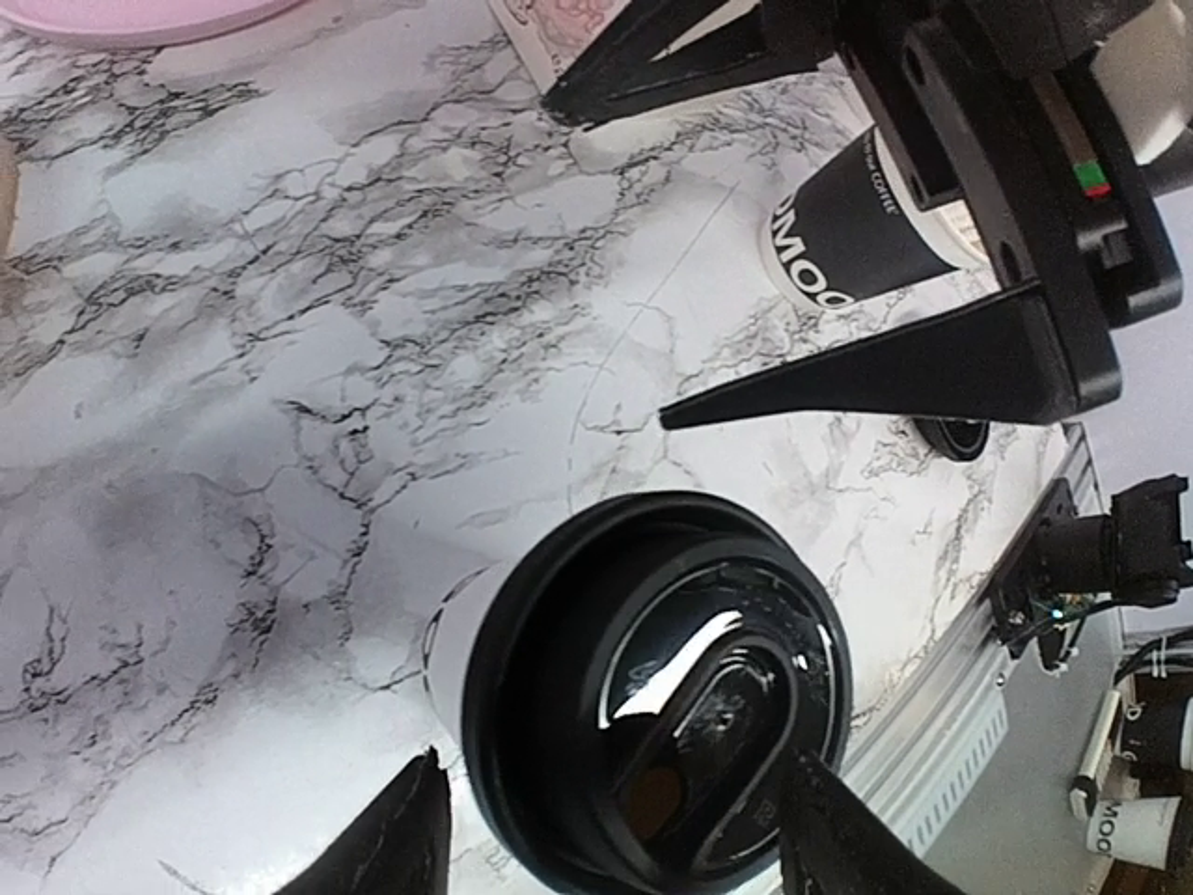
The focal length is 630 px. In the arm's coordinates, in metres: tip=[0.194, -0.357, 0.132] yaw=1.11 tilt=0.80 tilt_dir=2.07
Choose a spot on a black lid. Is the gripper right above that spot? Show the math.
Black lid: at (653, 700)
Where the gripper would land: (614, 787)
Gap right in the image: about 0.007 m
Gap up in the image: about 0.015 m
Image right, in the arm's axes = (cos(yaw), sin(yaw)) = (cos(1.11), sin(1.11)) = (0.445, 0.896)
Image up, in the arm's axes = (-sin(yaw), cos(yaw)) = (-0.896, 0.445)
Move = gap right * image right + gap up * image up = 0.007 * (0.445, 0.896) + 0.015 * (-0.896, 0.445) = (-0.010, 0.013) m
Target = tip + move = (0.194, -0.357) + (-0.010, 0.013) = (0.184, -0.344) m
Distance to move = sqrt((-0.010)^2 + 0.013^2) = 0.016 m
Lined up (within 0.02 m)? 0.016 < 0.02, so yes
